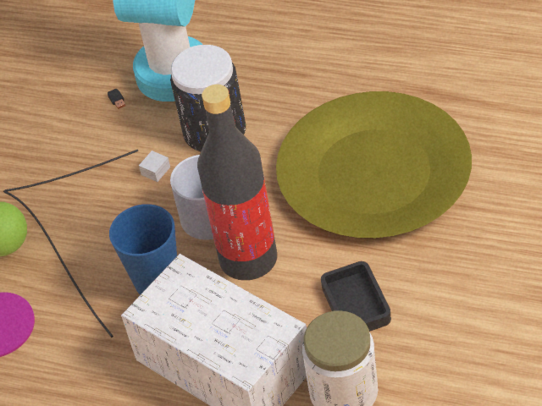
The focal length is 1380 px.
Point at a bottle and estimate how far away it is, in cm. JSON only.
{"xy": [235, 193], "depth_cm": 162.5}
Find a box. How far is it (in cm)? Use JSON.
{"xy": [216, 338], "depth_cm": 158.5}
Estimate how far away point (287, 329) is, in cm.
158.3
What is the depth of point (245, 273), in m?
1.745
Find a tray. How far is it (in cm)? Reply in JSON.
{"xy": [356, 293], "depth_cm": 172.0}
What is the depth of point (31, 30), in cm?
210.9
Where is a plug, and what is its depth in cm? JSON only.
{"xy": [116, 98], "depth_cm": 198.2}
